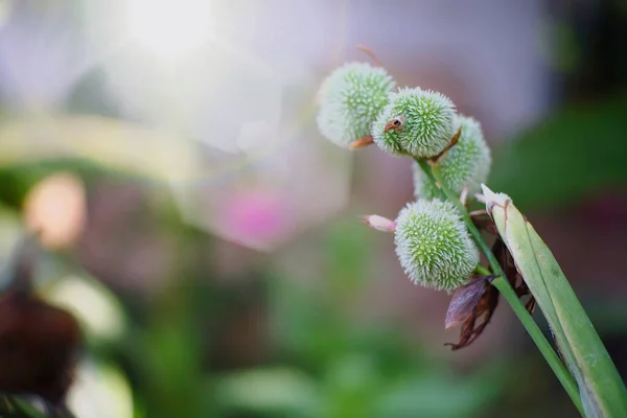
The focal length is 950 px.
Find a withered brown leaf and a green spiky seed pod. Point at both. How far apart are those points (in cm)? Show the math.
Withered brown leaf: pixel (471, 309), depth ≈ 26.1 cm
Green spiky seed pod: pixel (435, 245), depth ≈ 25.4 cm
Offset across the image ≈ 2.1 cm
Depth offset = 26.1 - 25.4 = 0.7 cm
Total distance = √(offset across the image² + depth offset²) = √(2.1² + 0.7²) = 2.2 cm
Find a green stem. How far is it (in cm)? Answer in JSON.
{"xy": [508, 288], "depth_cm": 25.1}
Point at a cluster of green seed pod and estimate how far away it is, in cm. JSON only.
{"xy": [418, 140], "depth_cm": 25.8}
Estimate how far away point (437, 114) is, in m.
0.260
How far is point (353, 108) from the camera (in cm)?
27.9
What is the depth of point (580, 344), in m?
0.241
